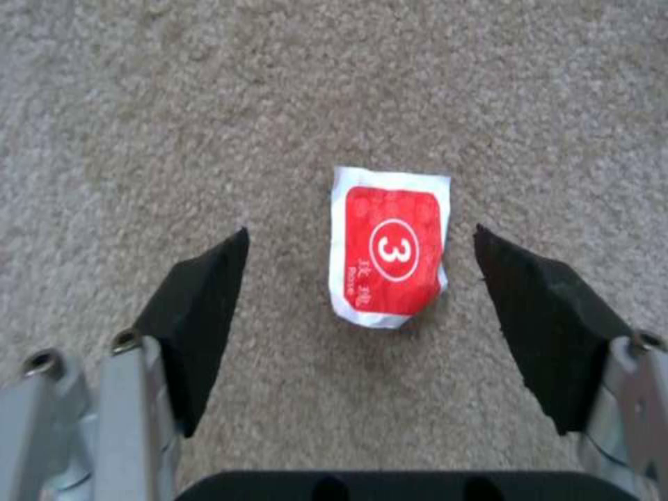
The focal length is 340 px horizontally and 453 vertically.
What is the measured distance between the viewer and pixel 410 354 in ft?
0.470

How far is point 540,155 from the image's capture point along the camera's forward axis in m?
0.146

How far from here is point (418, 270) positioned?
132 mm

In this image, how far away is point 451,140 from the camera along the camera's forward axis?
0.144m

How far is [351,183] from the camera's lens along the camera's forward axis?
0.138 meters

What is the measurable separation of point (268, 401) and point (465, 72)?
13.2cm

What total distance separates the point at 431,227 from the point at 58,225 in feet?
0.484

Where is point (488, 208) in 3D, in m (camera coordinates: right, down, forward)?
(0.066, -0.014, 0.145)

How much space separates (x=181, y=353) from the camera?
0.080 m

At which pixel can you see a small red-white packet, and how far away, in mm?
(390,248), 133 mm

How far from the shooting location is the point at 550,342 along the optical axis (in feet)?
0.301

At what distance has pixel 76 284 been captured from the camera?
13.4cm

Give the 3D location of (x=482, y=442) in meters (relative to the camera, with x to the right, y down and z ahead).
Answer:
(0.064, 0.061, 0.146)
